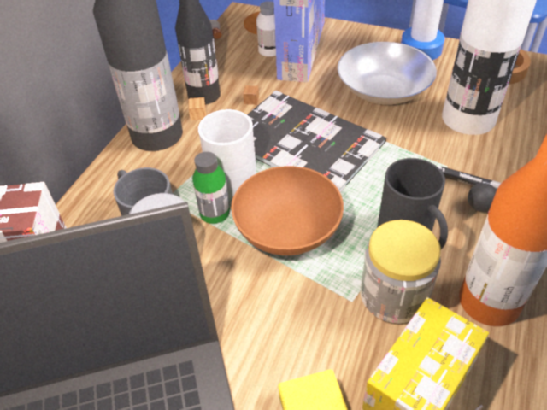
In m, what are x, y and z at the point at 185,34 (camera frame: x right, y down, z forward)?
(-0.140, -0.273, 0.896)

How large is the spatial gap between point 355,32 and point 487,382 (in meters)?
0.752

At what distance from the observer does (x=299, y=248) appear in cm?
71.3

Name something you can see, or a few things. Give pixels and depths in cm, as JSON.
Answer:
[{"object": "block", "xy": [250, 95], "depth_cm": 97.8}, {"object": "bottle", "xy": [210, 189], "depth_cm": 75.6}, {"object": "book", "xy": [311, 139], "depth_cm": 90.8}, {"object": "box", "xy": [426, 362], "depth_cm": 58.2}]

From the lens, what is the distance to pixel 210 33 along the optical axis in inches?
36.06

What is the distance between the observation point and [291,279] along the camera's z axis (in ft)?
2.430

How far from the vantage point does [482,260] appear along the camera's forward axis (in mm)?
627

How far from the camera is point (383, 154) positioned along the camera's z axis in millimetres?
894

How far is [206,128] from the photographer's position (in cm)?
81.0

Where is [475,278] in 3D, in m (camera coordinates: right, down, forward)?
(0.235, 0.085, 0.651)

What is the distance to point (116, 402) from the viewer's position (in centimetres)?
62.4

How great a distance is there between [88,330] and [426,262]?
1.240 feet

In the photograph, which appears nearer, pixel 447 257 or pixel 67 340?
pixel 67 340

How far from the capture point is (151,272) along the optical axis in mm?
585

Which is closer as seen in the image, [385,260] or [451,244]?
[385,260]

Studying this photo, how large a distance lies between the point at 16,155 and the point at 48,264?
607mm

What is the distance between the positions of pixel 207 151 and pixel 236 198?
0.077m

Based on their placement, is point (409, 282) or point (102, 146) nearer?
point (409, 282)
